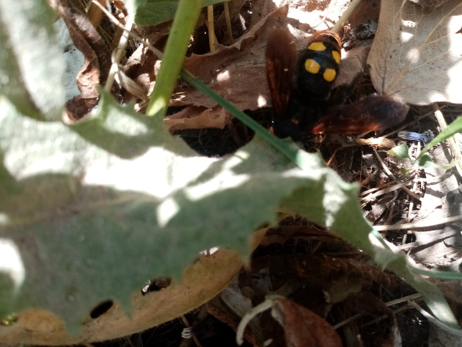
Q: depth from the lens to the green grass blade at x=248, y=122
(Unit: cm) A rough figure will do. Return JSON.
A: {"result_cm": 17}
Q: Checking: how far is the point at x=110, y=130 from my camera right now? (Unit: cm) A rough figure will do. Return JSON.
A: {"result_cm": 16}
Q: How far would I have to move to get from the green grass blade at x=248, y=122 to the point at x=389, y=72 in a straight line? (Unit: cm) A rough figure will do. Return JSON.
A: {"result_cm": 6}
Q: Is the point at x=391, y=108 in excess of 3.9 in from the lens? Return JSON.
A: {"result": true}
